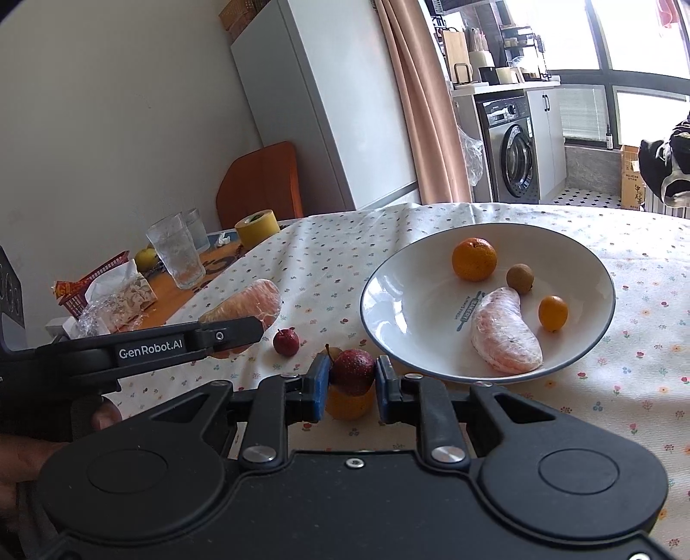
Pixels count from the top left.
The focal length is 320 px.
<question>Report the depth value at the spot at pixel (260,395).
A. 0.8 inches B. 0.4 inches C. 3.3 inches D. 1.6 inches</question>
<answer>C</answer>
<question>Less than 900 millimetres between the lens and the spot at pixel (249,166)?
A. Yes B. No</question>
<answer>B</answer>
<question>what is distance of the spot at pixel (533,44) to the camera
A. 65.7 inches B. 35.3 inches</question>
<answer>A</answer>
